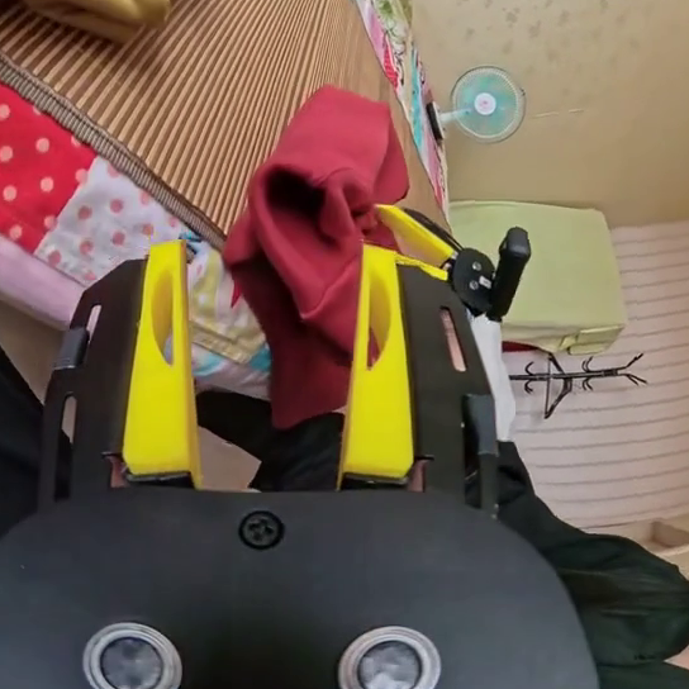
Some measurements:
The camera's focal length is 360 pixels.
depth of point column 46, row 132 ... 11.8 centimetres
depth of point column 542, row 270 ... 237.7 centimetres
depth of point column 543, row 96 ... 156.2 centimetres
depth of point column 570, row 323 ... 229.5 centimetres
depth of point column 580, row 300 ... 229.4 centimetres
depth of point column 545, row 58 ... 132.9 centimetres
